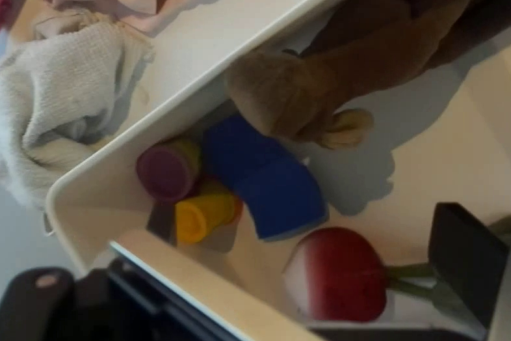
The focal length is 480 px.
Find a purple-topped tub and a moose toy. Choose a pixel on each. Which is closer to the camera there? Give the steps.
Purple-topped tub: pixel (166, 173), depth ≈ 40.3 cm
Moose toy: pixel (376, 44), depth ≈ 25.7 cm
Depths: 25.7 < 40.3
Closer: moose toy
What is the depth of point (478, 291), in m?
0.135
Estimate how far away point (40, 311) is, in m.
0.091
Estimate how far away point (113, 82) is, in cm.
43.6
